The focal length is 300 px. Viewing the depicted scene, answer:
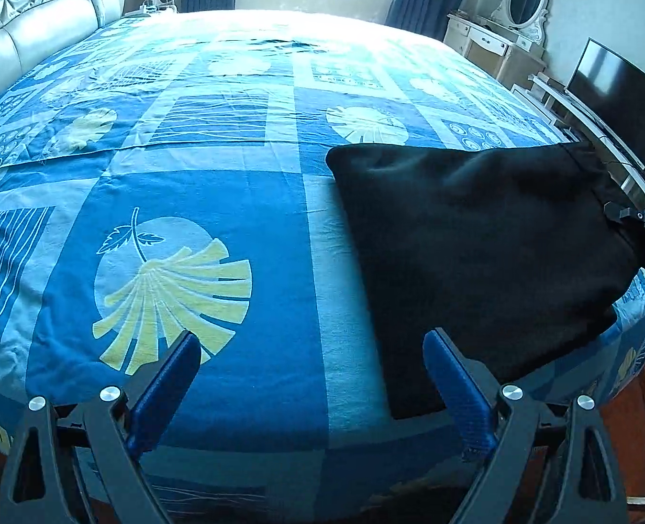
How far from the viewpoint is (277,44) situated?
23.31 inches

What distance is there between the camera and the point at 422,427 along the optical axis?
0.170 meters

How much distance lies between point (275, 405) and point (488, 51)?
278.8 cm

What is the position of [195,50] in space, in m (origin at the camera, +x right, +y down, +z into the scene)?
(-0.301, -0.505, 0.524)

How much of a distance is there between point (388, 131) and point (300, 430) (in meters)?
0.373

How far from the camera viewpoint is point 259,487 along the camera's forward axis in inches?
6.28

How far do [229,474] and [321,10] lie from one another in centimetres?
328.6

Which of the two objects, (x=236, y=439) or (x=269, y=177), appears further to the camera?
(x=269, y=177)

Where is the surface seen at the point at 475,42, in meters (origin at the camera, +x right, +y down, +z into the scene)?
(1.378, -1.901, 1.786)

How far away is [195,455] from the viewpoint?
14.2 centimetres

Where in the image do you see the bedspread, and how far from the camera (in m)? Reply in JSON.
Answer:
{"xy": [227, 191], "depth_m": 0.253}

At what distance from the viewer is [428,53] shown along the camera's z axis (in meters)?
0.868

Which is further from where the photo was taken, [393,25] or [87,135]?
[393,25]

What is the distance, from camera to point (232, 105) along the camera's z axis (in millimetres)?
357

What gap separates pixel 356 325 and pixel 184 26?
1.173 meters

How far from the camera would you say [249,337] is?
180 millimetres

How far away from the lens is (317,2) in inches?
80.83

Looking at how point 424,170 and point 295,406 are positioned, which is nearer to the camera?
point 295,406

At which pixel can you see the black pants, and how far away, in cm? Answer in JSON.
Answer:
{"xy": [480, 248], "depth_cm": 21.7}
